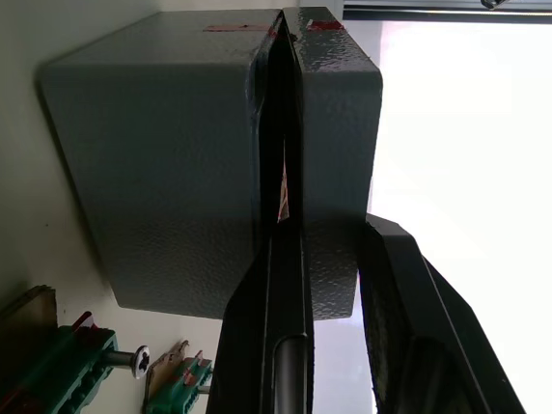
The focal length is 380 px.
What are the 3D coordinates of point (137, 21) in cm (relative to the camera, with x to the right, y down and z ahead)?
(-4.3, -5.8, 11.4)

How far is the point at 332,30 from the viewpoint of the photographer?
0.11m

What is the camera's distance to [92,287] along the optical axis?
10.1cm

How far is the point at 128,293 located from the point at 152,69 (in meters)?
0.07

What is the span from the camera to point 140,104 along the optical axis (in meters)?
0.07

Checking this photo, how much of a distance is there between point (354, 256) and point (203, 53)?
5.7 cm

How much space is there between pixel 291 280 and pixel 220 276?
3.4cm

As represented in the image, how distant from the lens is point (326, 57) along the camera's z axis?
80 millimetres

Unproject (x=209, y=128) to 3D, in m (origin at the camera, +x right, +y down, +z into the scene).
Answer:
(-0.014, -0.016, 0.076)

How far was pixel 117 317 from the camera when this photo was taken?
115mm

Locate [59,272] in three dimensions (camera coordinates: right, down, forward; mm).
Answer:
(-52, 16, 88)

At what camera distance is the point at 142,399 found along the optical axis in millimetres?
146

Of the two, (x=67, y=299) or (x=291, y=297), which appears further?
(x=67, y=299)

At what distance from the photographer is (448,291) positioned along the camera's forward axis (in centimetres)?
6.9

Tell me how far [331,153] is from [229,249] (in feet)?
0.12

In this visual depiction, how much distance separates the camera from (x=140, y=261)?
100 millimetres

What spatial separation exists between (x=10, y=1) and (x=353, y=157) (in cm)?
7.1

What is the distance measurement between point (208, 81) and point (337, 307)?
66 mm

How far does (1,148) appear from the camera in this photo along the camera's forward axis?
0.223 feet

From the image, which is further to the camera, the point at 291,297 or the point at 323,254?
the point at 323,254
